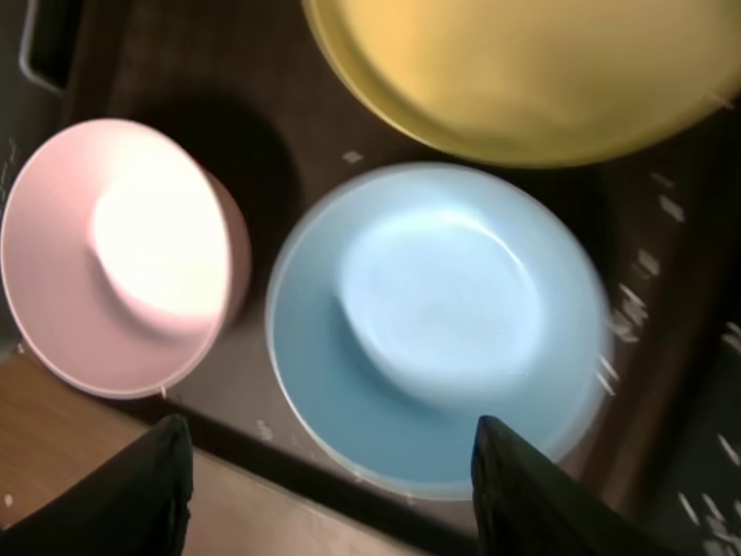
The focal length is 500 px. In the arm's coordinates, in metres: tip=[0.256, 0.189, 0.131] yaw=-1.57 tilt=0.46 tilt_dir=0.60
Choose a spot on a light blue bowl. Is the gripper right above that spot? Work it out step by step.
Light blue bowl: at (439, 329)
Going straight down, the gripper lands at: (408, 337)
Gap right in the picture ≈ 0.014 m
Gap up in the picture ≈ 0.005 m
Picture right, in the arm's axes = (cos(yaw), sin(yaw)) = (cos(-1.57), sin(-1.57)) = (0.001, -1.000)
Picture up, in the arm's axes = (-sin(yaw), cos(yaw)) = (1.000, 0.001)
Move = gap right * picture right + gap up * picture up = 0.014 * (0.001, -1.000) + 0.005 * (1.000, 0.001) = (0.005, -0.014) m
Target = tip + move = (0.256, 0.189) + (0.005, -0.014) = (0.261, 0.175) m
Distance to move = sqrt(0.005^2 + (-0.014)^2) = 0.015 m
Lined up (within 0.02 m)? 0.015 < 0.02, so yes
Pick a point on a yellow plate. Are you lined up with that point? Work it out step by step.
Yellow plate: at (521, 82)
Going straight down, the gripper lands at: (408, 337)
Gap right in the picture ≈ 0.045 m
Gap up in the picture ≈ 0.110 m
Picture right, in the arm's axes = (cos(yaw), sin(yaw)) = (cos(-1.57), sin(-1.57)) = (0.001, -1.000)
Picture up, in the arm's axes = (-sin(yaw), cos(yaw)) = (1.000, 0.001)
Move = gap right * picture right + gap up * picture up = 0.045 * (0.001, -1.000) + 0.110 * (1.000, 0.001) = (0.110, -0.045) m
Target = tip + move = (0.256, 0.189) + (0.110, -0.045) = (0.366, 0.144) m
Distance to move = sqrt(0.110^2 + (-0.045)^2) = 0.119 m
Lined up (within 0.02 m)? 0.119 >= 0.02, so no
